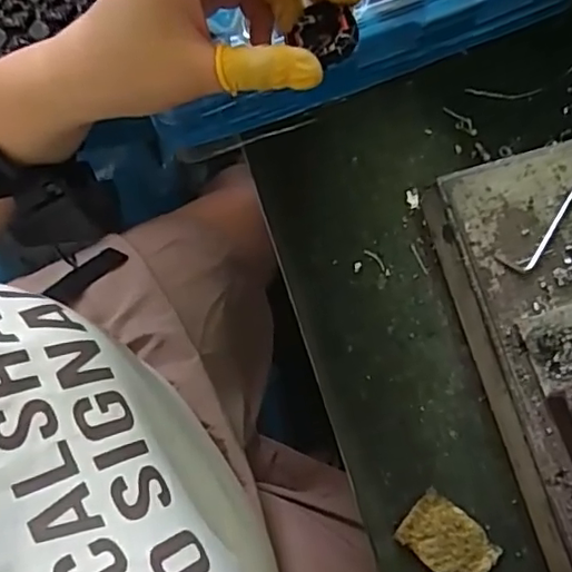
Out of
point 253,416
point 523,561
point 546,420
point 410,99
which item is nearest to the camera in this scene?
point 546,420

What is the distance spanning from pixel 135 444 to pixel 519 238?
222mm

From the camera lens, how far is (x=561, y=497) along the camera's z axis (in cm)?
31.4

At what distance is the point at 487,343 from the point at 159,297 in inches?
12.69

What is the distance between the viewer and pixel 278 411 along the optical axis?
77.6 centimetres

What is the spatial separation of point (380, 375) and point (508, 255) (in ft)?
0.327

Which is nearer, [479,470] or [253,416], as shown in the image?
[479,470]

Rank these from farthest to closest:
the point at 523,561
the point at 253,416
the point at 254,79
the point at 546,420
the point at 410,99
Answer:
the point at 253,416 → the point at 410,99 → the point at 523,561 → the point at 546,420 → the point at 254,79

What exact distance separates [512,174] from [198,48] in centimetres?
17.9

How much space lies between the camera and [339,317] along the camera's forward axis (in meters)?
0.378

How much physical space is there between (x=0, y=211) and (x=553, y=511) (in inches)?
13.41

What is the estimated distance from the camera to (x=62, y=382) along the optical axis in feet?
0.948

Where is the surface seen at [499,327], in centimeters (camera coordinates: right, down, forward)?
(11.1, 2.2, 33.2)

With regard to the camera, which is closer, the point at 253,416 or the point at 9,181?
the point at 9,181

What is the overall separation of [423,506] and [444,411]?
55mm

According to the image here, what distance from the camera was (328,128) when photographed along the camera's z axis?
1.331 ft

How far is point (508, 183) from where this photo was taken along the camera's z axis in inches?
13.64

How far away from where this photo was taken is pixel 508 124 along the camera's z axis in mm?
405

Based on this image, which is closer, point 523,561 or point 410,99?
point 523,561

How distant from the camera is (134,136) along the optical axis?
27.26 inches

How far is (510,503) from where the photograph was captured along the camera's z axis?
0.362m

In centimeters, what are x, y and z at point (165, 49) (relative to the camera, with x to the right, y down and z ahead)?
(-5.2, -10.3, 28.4)

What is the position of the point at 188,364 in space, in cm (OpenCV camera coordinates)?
(-8.2, 6.7, 54.3)
